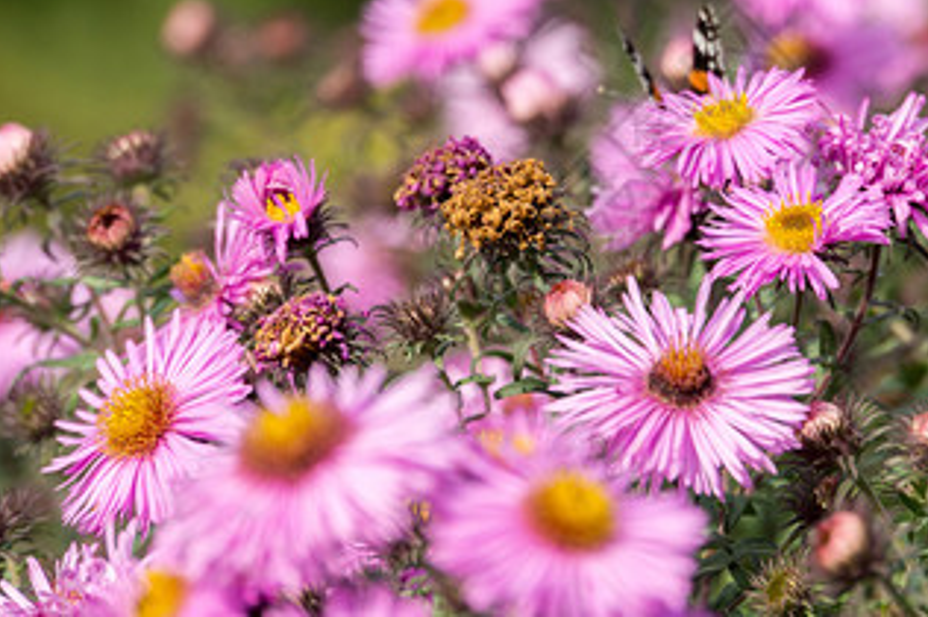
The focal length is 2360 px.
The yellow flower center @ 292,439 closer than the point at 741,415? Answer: Yes.
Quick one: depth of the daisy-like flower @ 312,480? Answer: 12.1in.
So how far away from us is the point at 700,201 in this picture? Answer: 16.0in.
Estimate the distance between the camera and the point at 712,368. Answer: 14.5in.
